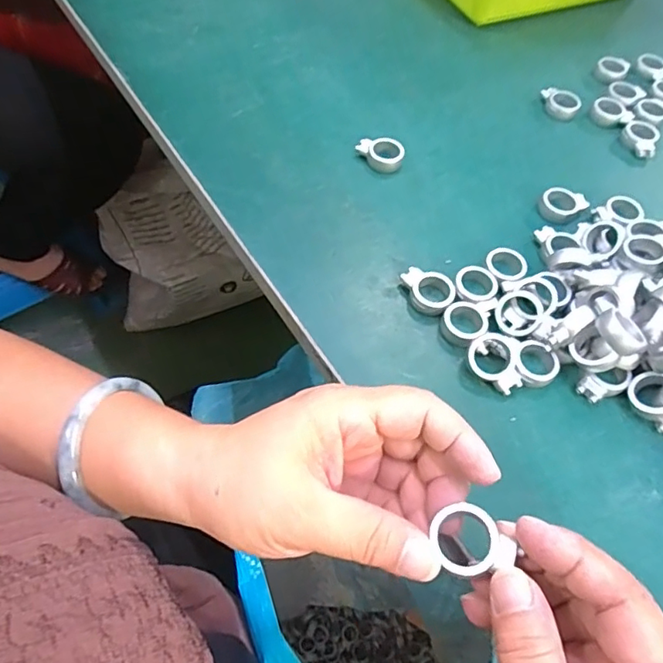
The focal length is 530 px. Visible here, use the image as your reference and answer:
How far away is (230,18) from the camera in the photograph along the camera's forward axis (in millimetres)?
460

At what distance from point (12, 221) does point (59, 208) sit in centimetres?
9.5

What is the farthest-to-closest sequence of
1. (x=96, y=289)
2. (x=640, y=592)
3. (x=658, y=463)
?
1. (x=96, y=289)
2. (x=658, y=463)
3. (x=640, y=592)

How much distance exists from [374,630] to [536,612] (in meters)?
0.692

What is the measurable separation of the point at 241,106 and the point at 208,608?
1.129ft

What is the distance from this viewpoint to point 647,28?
0.515m

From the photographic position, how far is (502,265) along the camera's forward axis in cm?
33.8

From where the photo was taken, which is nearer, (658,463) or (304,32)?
(658,463)

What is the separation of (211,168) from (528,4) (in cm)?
33.7

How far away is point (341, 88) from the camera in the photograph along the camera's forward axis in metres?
0.424

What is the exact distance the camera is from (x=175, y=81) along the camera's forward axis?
41.5 cm

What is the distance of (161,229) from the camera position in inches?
35.24

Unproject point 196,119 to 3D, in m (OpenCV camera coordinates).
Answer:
(-0.100, -0.158, 0.394)

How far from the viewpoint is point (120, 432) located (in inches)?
9.33

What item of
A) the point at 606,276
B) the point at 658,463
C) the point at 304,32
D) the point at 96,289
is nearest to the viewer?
the point at 658,463

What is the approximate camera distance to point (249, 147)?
14.88 inches

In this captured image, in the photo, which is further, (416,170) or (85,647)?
(416,170)

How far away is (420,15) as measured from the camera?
49.8cm

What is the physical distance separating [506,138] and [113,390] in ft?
1.096

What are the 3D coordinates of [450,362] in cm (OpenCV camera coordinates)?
(6.8, 1.7, 30.2)

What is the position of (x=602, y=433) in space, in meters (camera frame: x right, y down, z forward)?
(0.145, 0.055, 0.283)

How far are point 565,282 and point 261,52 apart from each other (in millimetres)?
311

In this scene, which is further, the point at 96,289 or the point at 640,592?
the point at 96,289
